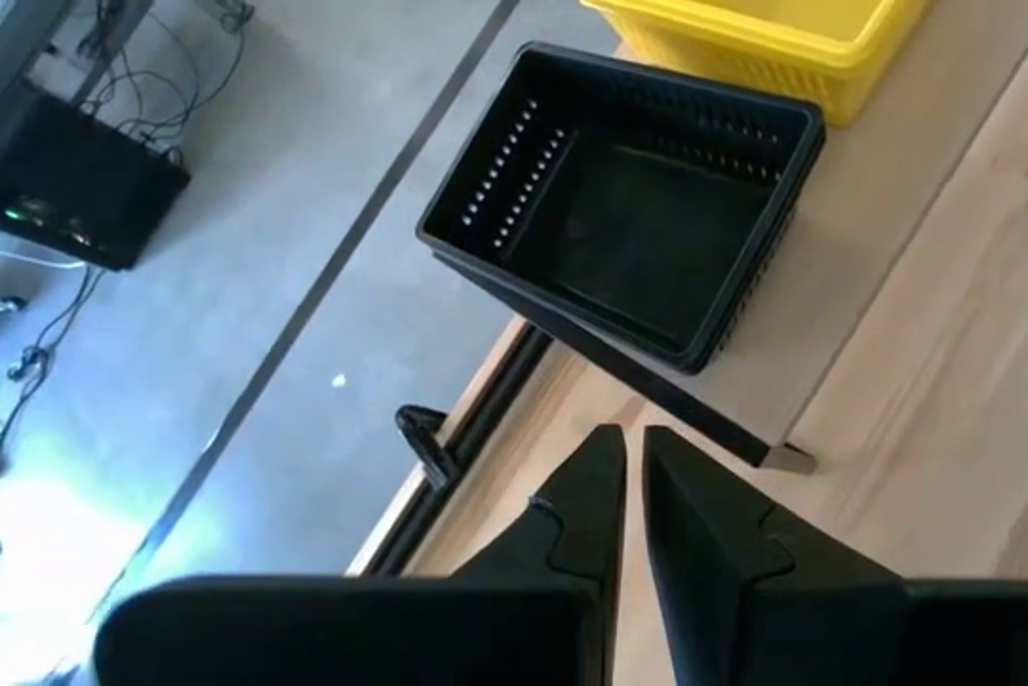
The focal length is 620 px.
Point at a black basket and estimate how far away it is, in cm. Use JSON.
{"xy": [613, 201], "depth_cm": 33.8}
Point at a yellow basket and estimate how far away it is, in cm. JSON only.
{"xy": [804, 48], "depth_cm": 25.3}
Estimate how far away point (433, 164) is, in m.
1.869
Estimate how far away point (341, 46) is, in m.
2.235
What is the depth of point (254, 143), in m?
2.284
